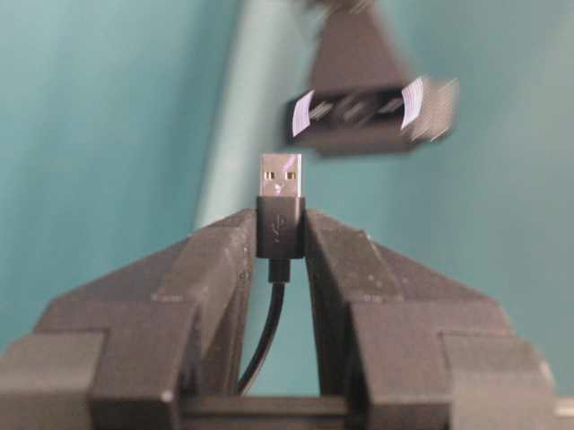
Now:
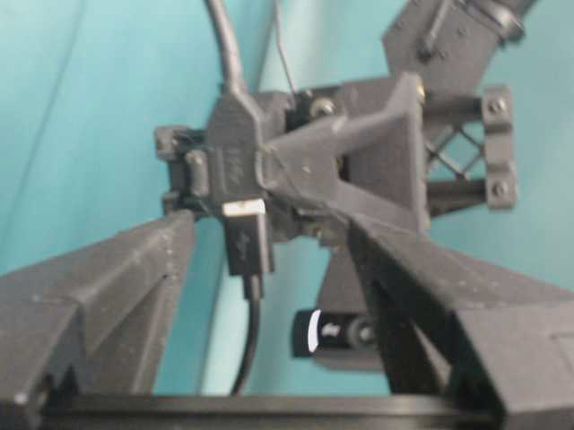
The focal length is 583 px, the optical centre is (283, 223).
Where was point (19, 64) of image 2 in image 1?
out of view
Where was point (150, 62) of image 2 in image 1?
out of view
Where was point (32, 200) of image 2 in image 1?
out of view
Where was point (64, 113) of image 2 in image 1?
out of view
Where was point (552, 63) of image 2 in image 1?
out of view
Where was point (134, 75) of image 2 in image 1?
out of view
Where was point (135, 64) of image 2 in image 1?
out of view
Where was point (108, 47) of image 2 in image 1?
out of view
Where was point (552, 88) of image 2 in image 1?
out of view
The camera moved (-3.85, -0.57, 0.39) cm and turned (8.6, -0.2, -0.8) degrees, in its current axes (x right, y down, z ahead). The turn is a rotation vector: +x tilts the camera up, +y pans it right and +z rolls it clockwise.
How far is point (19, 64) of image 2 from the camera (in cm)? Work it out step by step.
In image 1: out of view, so can't triangulate
Estimated depth ≈ 34.3 cm
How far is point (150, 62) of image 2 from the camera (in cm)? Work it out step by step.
In image 1: out of view, so can't triangulate
Estimated depth ≈ 49.0 cm
